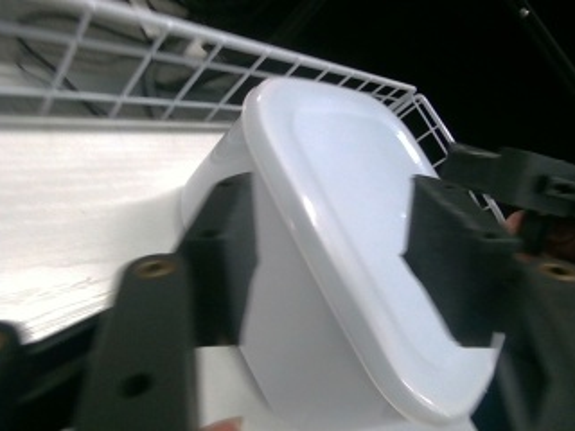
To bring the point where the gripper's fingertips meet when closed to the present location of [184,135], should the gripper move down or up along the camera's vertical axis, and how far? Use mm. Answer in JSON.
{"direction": "up", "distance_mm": 87}

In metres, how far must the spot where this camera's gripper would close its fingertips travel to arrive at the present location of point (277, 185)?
0.166

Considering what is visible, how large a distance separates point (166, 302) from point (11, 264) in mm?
273

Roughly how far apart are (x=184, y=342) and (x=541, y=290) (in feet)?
0.203

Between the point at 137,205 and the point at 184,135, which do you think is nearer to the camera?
the point at 137,205

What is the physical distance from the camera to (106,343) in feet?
0.195

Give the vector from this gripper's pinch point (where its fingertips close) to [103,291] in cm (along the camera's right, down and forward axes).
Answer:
(-15.3, 6.4, 20.1)

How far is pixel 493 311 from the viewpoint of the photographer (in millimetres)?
81

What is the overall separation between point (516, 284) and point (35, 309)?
299 mm

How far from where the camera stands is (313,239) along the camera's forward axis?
263 mm

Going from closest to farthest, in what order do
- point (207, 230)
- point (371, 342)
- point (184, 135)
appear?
point (207, 230)
point (371, 342)
point (184, 135)

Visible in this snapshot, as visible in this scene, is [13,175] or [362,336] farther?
[13,175]

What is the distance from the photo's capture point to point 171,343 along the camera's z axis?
0.192 feet

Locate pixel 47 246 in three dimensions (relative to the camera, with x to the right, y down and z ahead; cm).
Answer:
(-18.1, 2.4, 30.2)

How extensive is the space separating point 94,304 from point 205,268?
10.19 inches

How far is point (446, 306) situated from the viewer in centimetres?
9.6

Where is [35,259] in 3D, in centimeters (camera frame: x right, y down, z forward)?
(-18.3, 3.2, 29.2)

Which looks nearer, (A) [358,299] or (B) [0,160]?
(A) [358,299]

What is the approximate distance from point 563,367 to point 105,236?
0.341 m

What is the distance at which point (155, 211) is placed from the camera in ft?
1.247

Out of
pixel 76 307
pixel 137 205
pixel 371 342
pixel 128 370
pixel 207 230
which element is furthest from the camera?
pixel 137 205

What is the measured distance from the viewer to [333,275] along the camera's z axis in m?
0.259

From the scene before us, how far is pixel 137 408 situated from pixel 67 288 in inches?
11.24

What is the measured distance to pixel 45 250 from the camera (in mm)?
300

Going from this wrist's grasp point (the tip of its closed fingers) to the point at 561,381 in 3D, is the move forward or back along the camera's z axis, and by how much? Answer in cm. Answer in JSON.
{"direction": "back", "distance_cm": 5.3}

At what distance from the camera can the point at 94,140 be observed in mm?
374

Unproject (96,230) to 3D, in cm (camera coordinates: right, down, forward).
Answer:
(-15.9, 1.3, 33.3)
